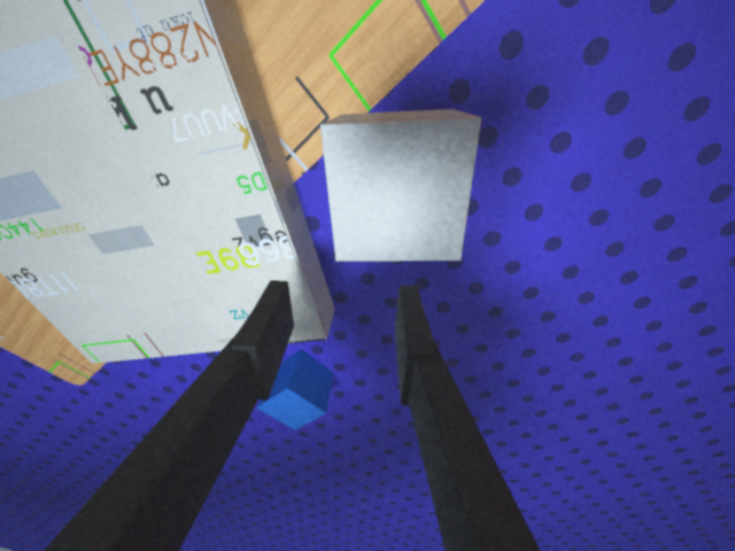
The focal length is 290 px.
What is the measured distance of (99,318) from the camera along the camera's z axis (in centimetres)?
17.3

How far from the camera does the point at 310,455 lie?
0.301 meters

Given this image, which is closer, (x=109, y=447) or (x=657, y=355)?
(x=657, y=355)

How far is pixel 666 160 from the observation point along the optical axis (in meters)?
0.135

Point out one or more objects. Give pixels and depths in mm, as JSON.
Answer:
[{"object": "book", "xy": [146, 178], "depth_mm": 125}, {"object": "block", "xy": [400, 183], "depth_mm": 99}]

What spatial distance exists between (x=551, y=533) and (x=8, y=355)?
0.605 meters

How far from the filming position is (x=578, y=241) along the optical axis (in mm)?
159

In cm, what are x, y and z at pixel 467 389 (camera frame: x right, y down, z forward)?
(7.9, 9.0, 23.0)

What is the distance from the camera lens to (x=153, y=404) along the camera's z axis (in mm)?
270

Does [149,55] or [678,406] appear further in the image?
[678,406]

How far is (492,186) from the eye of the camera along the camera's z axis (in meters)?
0.146

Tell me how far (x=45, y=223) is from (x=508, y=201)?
0.228 meters

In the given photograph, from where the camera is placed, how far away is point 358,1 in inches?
4.41

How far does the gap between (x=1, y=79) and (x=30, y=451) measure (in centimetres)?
44.1

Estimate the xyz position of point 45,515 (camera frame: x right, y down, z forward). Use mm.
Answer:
(-502, 375, 455)

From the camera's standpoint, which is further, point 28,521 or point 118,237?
point 28,521

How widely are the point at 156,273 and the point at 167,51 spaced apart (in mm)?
101

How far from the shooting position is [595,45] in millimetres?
115
